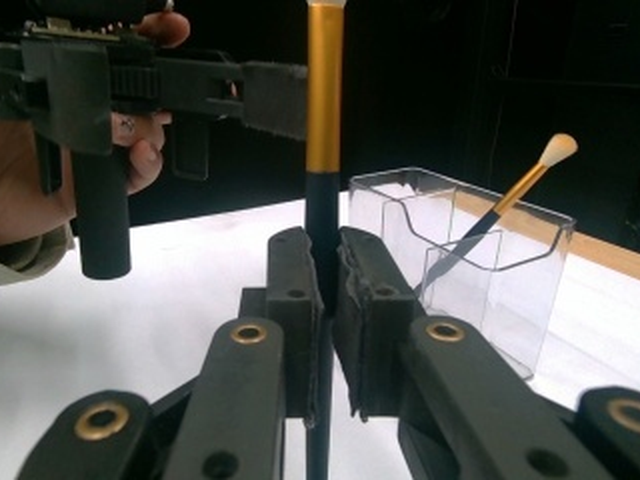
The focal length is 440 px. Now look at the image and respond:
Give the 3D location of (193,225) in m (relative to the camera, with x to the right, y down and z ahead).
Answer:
(-0.143, -0.017, 0.481)

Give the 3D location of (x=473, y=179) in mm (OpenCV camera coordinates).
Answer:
(514, -207, 1515)

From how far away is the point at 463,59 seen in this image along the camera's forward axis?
1.406 m

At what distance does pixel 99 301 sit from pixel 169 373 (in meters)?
0.115

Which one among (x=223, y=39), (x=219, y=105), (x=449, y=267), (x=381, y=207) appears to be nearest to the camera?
(x=219, y=105)

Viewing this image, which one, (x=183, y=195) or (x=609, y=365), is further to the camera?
(x=183, y=195)

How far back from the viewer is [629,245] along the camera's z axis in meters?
1.545

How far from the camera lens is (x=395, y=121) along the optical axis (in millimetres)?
1382

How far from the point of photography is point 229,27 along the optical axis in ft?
3.266

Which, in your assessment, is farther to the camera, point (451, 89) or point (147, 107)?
point (451, 89)

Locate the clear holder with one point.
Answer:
(501,291)

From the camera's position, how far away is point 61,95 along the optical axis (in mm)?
99

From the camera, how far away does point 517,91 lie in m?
1.379

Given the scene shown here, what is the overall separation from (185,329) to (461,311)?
0.187 meters

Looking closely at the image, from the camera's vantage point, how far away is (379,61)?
4.183 ft

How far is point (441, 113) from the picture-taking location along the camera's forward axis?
1470mm

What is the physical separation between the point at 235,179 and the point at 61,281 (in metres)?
0.773

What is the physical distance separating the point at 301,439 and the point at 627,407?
0.192m
